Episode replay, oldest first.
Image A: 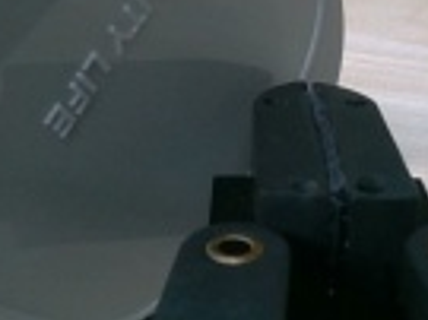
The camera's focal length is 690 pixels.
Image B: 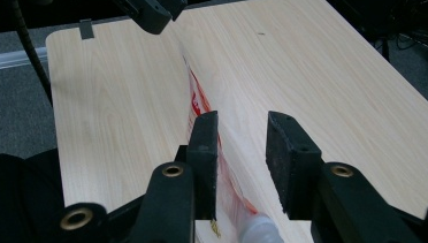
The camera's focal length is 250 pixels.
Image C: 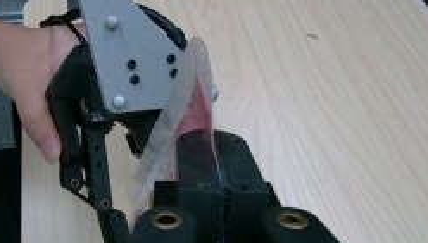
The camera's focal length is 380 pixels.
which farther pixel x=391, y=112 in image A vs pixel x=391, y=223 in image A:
Pixel x=391, y=112 in image A
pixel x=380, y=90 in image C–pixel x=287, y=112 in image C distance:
13.6 cm
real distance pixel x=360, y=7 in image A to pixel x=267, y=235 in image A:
20.3 cm
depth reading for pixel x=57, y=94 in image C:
21.3 cm
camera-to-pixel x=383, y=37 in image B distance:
141.7 cm
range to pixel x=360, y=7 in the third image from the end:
26.1 cm
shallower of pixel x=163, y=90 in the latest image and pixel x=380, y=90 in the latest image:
Pixel x=163, y=90 in the latest image
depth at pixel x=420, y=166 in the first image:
21.3 cm
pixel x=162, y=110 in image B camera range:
37.3 cm
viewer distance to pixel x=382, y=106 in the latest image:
48.2 cm
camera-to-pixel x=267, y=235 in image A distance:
7.6 cm
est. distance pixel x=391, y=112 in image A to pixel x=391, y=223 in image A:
15.8 cm
